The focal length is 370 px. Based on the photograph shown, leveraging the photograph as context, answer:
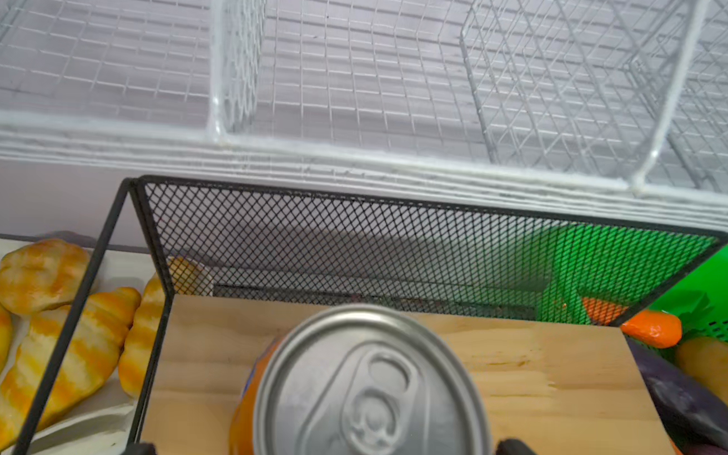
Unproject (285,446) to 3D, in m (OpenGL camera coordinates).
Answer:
(-0.017, -0.044, -0.076)

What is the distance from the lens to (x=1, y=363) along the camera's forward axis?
0.920 ft

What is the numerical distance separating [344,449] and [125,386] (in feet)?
0.987

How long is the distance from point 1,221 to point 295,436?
0.440m

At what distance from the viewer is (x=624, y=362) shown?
0.249m

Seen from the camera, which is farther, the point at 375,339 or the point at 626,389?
the point at 626,389

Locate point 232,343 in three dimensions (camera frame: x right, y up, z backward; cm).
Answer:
(-7.3, -6.0, -19.5)

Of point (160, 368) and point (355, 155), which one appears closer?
point (355, 155)

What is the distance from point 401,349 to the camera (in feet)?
0.312

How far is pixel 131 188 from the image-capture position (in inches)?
5.83

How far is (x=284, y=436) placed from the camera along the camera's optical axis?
0.252 ft

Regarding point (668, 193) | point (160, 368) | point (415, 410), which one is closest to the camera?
point (415, 410)

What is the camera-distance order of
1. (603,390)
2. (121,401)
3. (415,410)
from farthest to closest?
(121,401) → (603,390) → (415,410)

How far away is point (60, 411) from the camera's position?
0.265 metres

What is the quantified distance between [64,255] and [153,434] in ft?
0.841

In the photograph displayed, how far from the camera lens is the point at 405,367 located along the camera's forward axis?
0.092 m

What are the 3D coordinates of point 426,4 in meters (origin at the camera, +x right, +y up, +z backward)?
(0.034, 0.120, -0.230)

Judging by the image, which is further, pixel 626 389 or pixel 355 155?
pixel 626 389

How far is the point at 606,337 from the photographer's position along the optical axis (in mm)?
257

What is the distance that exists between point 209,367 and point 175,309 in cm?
3.8

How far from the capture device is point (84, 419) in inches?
10.20
